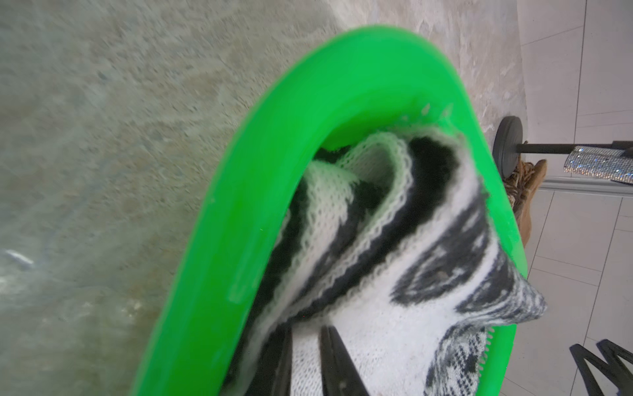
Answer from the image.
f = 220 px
Of the two, the point at [514, 184] and the point at [104, 62], which is closest to the camera?

the point at [104, 62]

camera to the point at [71, 326] distance pls

97 millimetres

I need to know which is nearer the camera, the point at [72, 233] or the point at [179, 245].

the point at [72, 233]

Depth comparison between the point at [246, 321] and the point at [362, 362]: which is farther?

the point at [362, 362]

